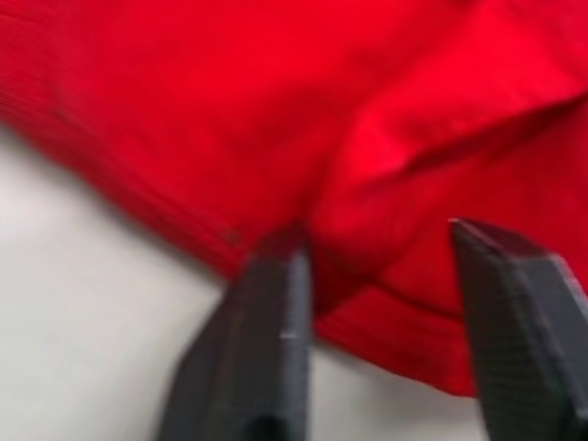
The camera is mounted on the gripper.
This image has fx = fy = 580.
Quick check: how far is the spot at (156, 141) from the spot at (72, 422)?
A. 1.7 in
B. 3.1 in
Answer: A. 1.7 in
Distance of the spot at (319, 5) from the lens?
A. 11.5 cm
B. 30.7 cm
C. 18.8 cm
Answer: A. 11.5 cm
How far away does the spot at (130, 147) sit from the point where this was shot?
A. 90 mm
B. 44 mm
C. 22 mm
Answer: A. 90 mm
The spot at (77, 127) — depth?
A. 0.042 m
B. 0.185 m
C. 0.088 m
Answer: C. 0.088 m
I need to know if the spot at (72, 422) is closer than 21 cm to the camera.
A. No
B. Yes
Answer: B. Yes
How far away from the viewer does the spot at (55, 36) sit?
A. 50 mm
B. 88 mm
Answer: B. 88 mm
